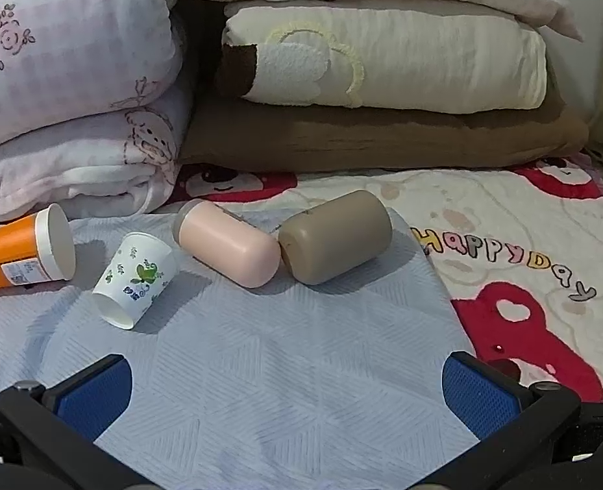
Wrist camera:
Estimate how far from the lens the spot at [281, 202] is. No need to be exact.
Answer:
I'd say 26 in.
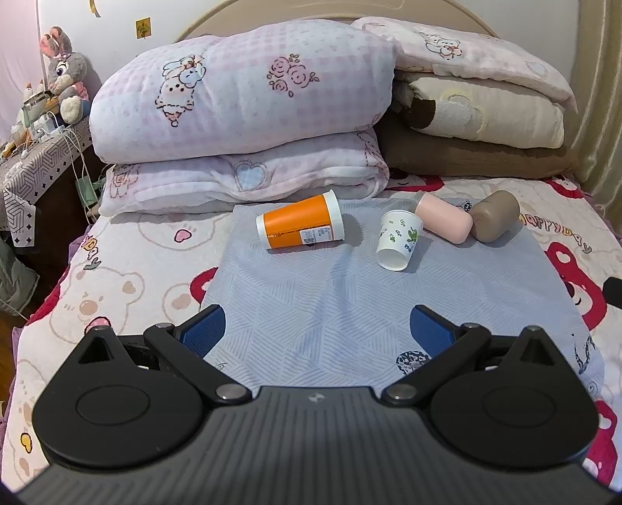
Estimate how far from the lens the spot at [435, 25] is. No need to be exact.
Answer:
I'd say 29 in.
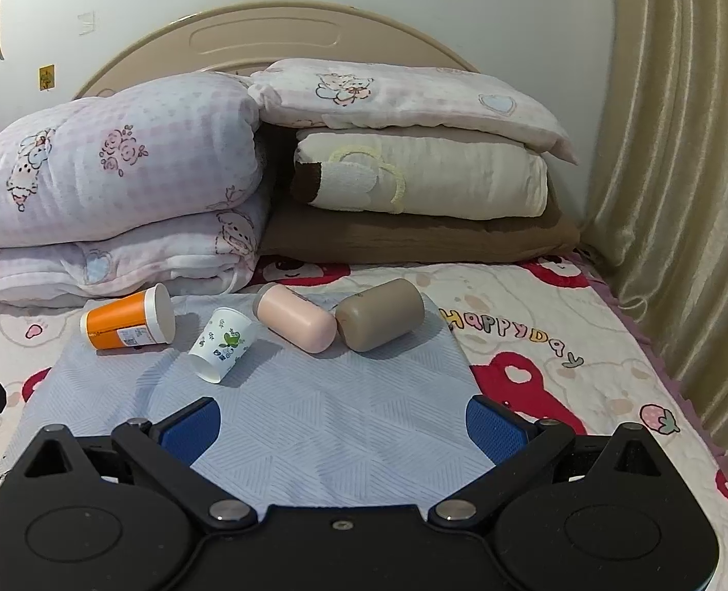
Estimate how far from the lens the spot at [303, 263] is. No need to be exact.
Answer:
I'd say 29 in.
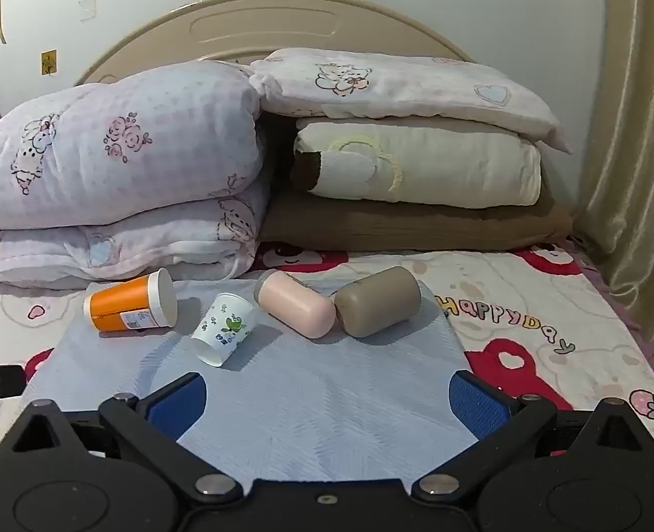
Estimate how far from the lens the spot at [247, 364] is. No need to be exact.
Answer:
I'd say 18 in.
